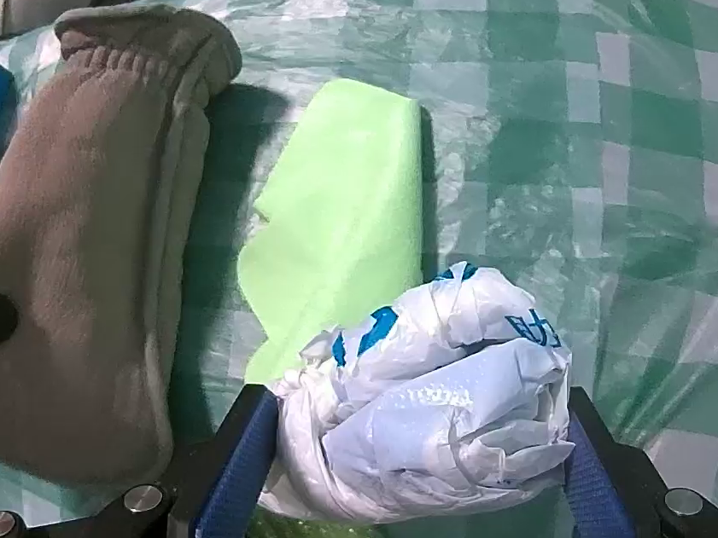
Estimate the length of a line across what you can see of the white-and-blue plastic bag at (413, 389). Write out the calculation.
Physical size ≈ 4.7 cm
Edges: (412, 289), (416, 517)
Size in the image = sqrt((416 - 412)^2 + (517 - 289)^2) = 228 px
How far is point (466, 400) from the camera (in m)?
0.094
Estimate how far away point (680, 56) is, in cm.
20.7
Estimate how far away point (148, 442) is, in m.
0.187
